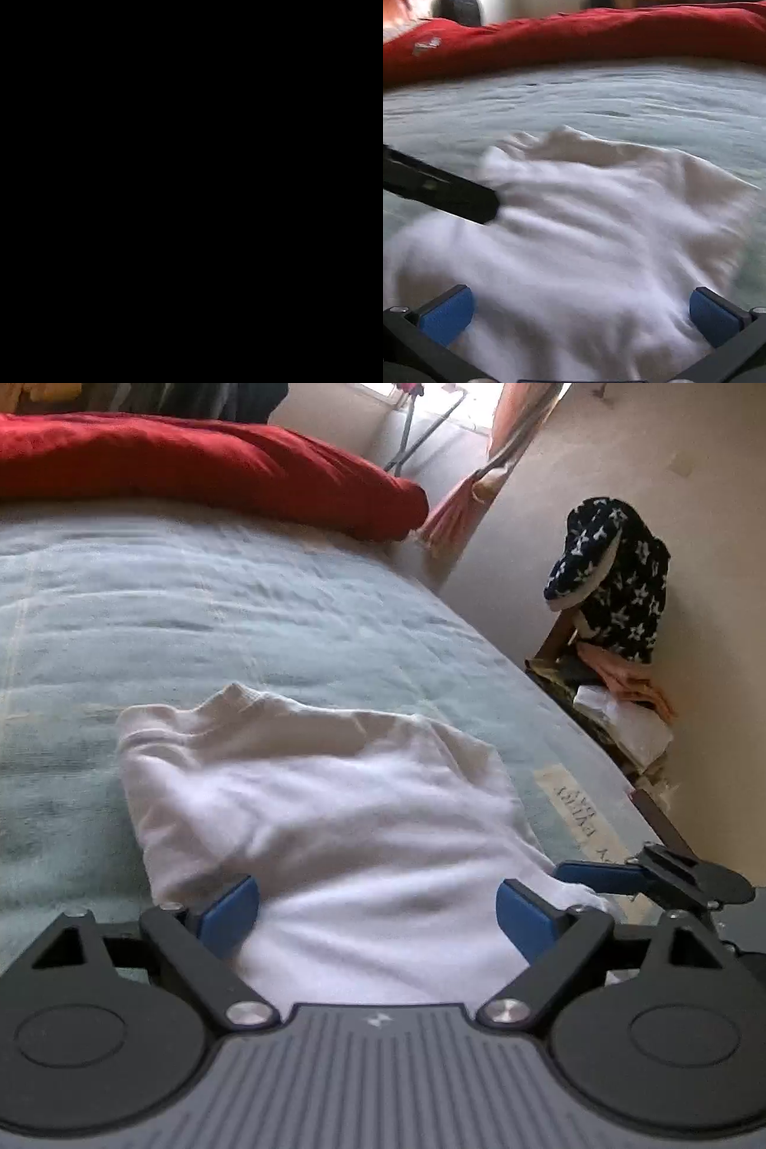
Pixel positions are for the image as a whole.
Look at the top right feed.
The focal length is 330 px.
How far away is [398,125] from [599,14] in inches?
22.91

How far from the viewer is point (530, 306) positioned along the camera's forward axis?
0.13 m

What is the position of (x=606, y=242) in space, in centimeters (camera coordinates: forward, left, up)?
(15.6, -1.5, -2.4)

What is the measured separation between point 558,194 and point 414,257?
97mm

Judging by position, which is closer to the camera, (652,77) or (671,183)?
(671,183)

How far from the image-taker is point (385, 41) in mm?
1295

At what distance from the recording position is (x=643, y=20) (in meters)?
0.67

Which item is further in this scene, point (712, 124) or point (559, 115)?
point (559, 115)

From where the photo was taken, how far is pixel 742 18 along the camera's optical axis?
23.29 inches

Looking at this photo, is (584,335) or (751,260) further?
(751,260)

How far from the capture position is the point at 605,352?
115 millimetres

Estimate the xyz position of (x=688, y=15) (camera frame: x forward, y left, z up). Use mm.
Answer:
(631, -241, 383)

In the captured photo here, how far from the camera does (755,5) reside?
2.032 feet

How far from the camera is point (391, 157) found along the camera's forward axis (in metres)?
0.13

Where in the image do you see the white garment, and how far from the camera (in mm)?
[594, 235], 162 mm

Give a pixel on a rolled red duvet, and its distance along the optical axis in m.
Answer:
[639, 31], 0.669 m

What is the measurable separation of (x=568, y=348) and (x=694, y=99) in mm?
398

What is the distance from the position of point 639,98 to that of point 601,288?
362 millimetres

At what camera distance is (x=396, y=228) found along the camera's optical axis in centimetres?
26.2
